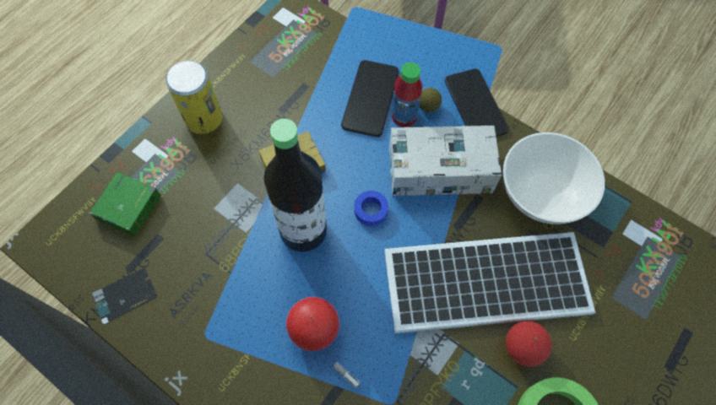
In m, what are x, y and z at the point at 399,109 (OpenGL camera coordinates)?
(0.069, 0.155, -0.985)

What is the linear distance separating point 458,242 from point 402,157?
16.0cm

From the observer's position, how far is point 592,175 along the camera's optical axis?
0.949 metres

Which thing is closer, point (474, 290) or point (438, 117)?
point (474, 290)

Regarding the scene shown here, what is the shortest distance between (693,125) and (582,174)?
4.047 ft

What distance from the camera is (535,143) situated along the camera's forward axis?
97.3 cm

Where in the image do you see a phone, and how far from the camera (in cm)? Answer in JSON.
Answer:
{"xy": [475, 100], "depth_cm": 104.5}

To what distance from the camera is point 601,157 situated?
188.4 cm

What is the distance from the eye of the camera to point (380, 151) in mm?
1010

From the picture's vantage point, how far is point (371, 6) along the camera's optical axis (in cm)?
213.5

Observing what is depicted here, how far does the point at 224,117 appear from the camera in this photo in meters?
1.035

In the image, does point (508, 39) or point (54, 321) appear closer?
point (54, 321)

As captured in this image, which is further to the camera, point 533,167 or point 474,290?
point 533,167

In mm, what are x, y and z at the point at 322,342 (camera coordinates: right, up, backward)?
(-49, -194, -822)

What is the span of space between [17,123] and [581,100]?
1.847 m

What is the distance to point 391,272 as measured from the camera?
90.5 cm

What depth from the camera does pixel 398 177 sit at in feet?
3.004

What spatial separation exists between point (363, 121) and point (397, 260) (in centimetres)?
26.0
